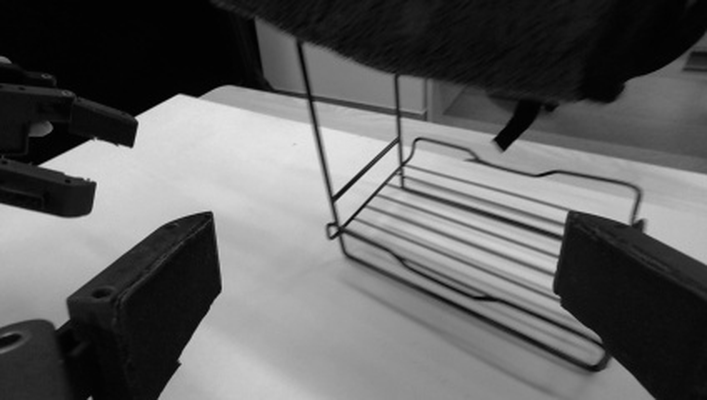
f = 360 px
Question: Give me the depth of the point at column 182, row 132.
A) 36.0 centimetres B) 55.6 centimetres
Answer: B)

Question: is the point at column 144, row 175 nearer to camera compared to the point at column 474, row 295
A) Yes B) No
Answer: B)

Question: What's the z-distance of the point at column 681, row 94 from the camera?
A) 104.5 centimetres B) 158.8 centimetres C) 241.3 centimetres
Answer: B)

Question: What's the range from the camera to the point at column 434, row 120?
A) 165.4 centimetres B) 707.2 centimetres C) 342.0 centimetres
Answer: A)

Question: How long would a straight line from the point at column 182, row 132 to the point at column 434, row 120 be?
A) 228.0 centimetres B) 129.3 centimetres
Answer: B)

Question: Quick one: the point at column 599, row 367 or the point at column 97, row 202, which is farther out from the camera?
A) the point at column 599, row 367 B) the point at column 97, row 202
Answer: B)

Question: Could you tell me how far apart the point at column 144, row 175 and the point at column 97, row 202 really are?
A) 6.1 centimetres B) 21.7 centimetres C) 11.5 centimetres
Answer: A)

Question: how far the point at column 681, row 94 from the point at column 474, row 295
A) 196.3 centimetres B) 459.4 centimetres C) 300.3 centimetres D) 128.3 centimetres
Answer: A)

